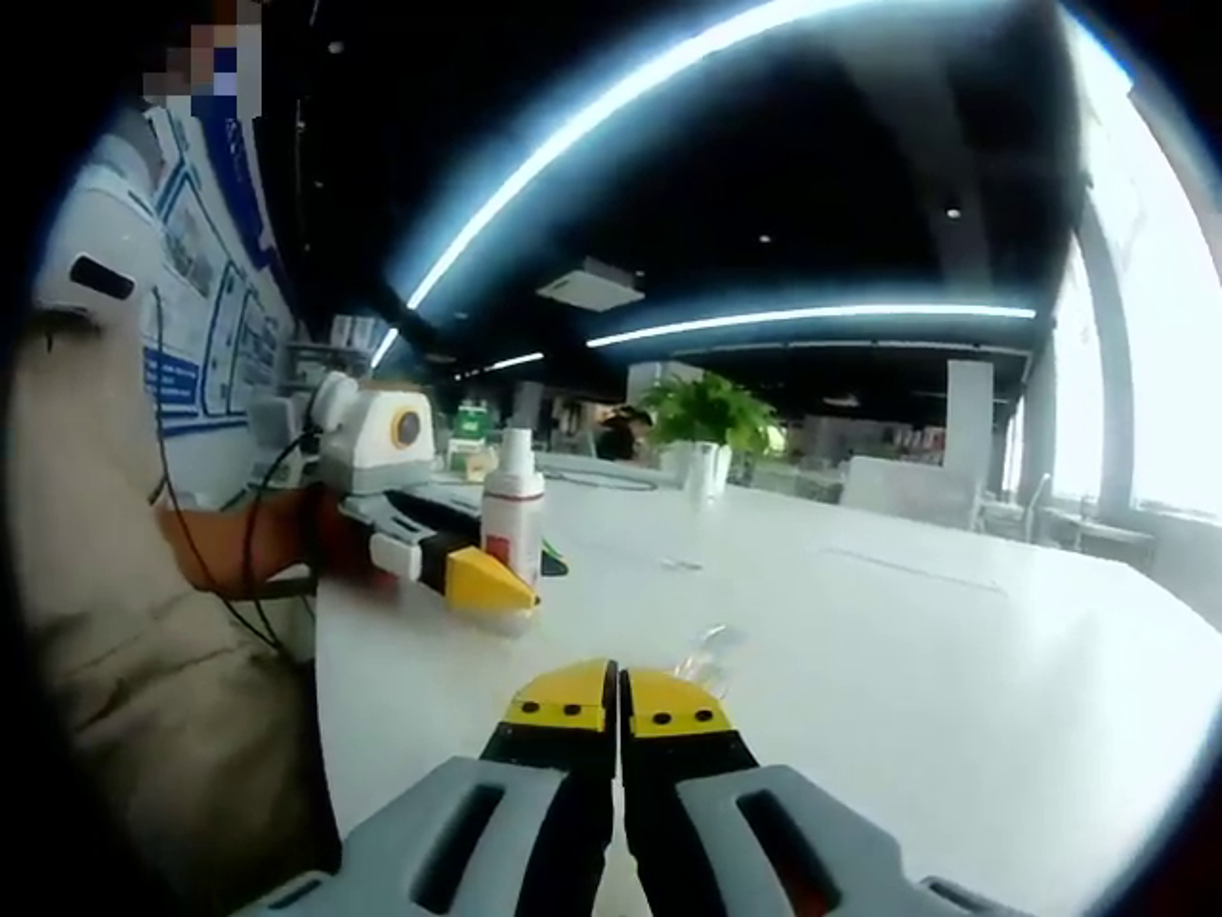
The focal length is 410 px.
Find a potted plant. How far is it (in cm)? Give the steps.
Position in the image: (707, 409)
Edge pixels: (666, 379), (742, 452)
Size in pixels = sqrt((742 - 666)**2 + (452 - 379)**2) = 105 px
True size ~ 26.5 cm
Depth = focal length * true size / size in pixels = 410 * 26.5 / 105 = 103.5 cm
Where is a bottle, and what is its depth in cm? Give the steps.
Position in the image: (510, 514)
Edge pixels: (510, 569), (515, 428)
Size in pixels = sqrt((515 - 510)**2 + (569 - 428)**2) = 141 px
True size ~ 7.5 cm
Depth = focal length * true size / size in pixels = 410 * 7.5 / 141 = 21.8 cm
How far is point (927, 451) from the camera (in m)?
4.117
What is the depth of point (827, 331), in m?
4.079
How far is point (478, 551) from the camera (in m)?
0.203
